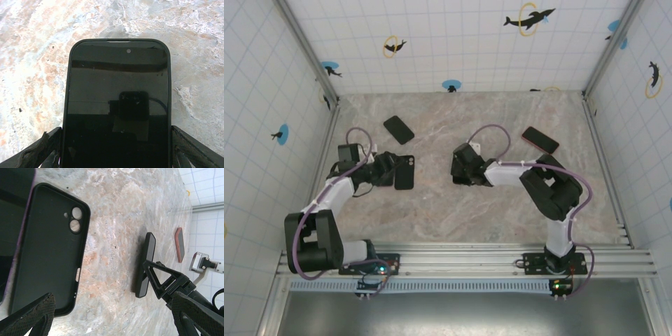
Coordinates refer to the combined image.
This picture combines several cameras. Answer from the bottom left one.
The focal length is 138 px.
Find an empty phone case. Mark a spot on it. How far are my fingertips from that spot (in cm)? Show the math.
Where the fingertips would meet: pixel (113, 299), depth ≈ 9.6 cm
Empty phone case: pixel (48, 255), depth ≈ 15.7 cm
Forward = object depth - fingertip depth = 15.7 - 9.6 = 6.1 cm
Right of the fingertips ≈ -7.3 cm
Down from the fingertips ≈ -2.9 cm
Straight-line distance = √(forward² + right² + down²) = √(6.1² + (-7.3)² + (-2.9)²) = 9.9 cm
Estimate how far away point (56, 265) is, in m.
0.165
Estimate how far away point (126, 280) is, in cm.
29.0
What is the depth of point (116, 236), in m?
0.259
